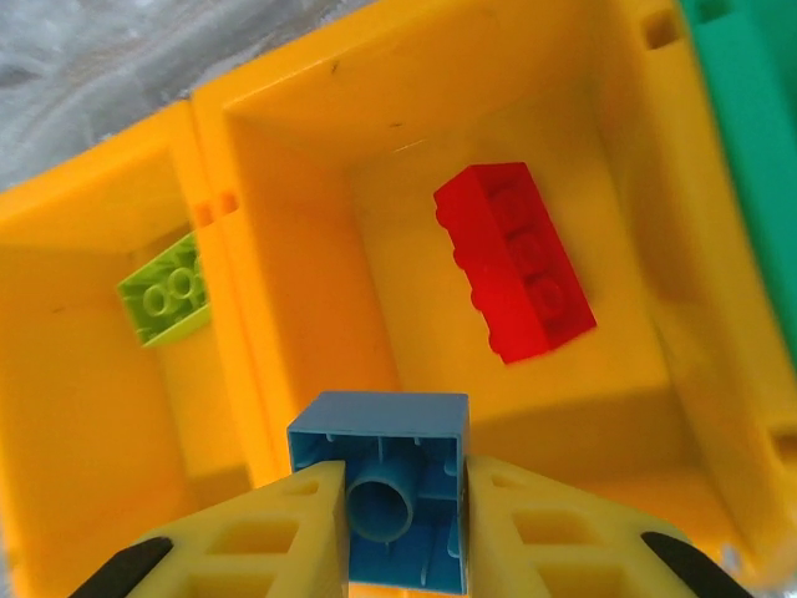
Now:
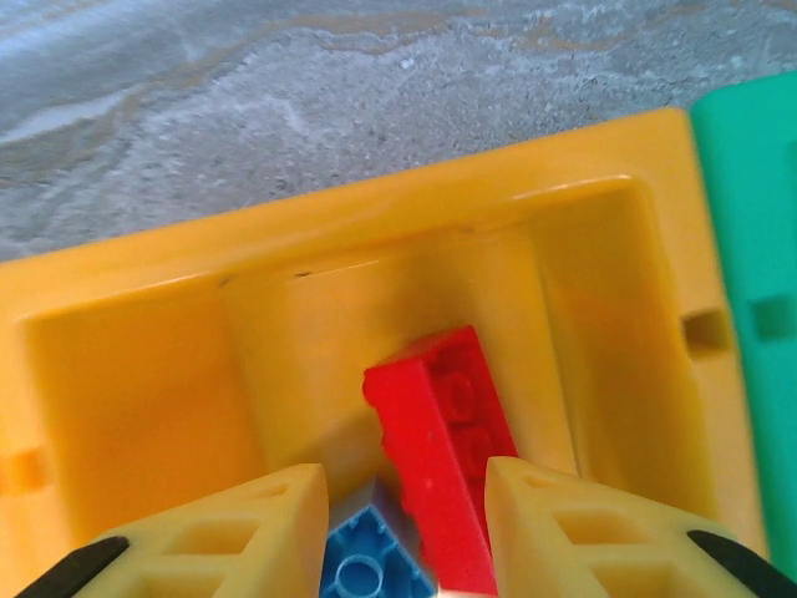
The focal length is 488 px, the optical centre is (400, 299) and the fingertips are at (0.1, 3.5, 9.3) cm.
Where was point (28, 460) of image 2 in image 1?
[227, 195]
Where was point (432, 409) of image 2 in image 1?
[488, 217]
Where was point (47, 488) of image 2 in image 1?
[238, 209]
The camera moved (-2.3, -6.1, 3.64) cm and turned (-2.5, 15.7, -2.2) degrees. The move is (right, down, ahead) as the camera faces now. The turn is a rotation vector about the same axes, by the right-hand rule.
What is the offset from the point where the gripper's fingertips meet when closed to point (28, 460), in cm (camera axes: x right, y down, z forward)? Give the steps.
In image 1: (227, 195)
Lens distortion: small
Corrected for the turn = (227, 195) rotated by (2.5, -15.7, 2.2) degrees = (58, 144)
Disparity in y = 144 - 460 = -316 px
Pixels from centre = 144 - 299 = -155 px
Depth = (focal length * move down - pixels from centre * move ahead) / disparity = (488 * (-6.1) - (-155) * 3.64) / (-316) = (-2976.8 - (-564.2)) / (-316) = -2412.6 / (-316) = 7.6 cm
Right of the camera = (x - centre x) * depth / focal length = (28 - 400) * 7.6 / 488 = -5.8 cm
Down from the camera = (y - centre y) * depth / focal length = (460 - 299) * 7.6 / 488 = 2.5 cm
Offset = (right, down, depth) - fingertips = (-5.8, 2.5, 7.6) - (0.1, 3.5, 9.3) = (-5.9, -1.0, -1.7) cm
Is that point where the fingertips would close? no
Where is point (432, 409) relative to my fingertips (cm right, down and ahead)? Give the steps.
In image 1: (488, 217)
Lens distortion: small
Corrected for the turn = (488, 217) rotated by (2.5, -15.7, 2.2) degrees = (357, 197)
Disparity in y = 197 - 409 = -212 px
Pixels from centre = 197 - 299 = -102 px
Depth = (focal length * move down - pixels from centre * move ahead) / disparity = (488 * (-6.1) - (-102) * 3.64) / (-212) = (-2976.8 - (-371.28)) / (-212) = -2605.52 / (-212) = 12.3 cm
Right of the camera = (x - centre x) * depth / focal length = (432 - 400) * 12.3 / 488 = 0.8 cm
Down from the camera = (y - centre y) * depth / focal length = (409 - 299) * 12.3 / 488 = 2.8 cm
Offset = (right, down, depth) - fingertips = (0.8, 2.8, 12.3) - (0.1, 3.5, 9.3) = (0.7, -0.7, 3.0) cm
Is that point where the fingertips would close? no
